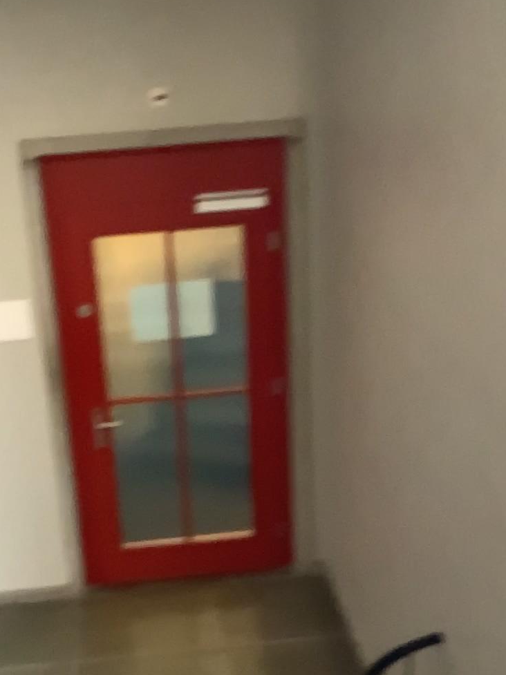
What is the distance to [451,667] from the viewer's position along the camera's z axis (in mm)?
3889

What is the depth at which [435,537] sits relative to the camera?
3989 mm

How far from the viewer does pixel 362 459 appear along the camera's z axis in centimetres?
497

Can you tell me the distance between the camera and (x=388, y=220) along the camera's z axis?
4322mm

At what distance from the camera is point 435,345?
385 cm
